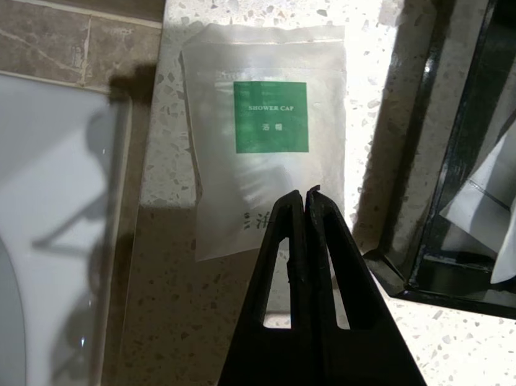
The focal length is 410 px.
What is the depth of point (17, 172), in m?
0.398
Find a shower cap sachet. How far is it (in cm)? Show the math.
Position in the image: (265, 139)
Edge pixels: (192, 143), (344, 132)
Size in pixels = √((344 - 192)² + (143 - 132)²) = 152 px
Actual size ≈ 6.4 cm
Distance from the camera = focal length · actual size / size in pixels = 410 · 6.4 / 152 = 17.3 cm
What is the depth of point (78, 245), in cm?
40.9
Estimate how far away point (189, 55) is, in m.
0.164
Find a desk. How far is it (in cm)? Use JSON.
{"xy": [493, 380], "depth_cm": 20.6}
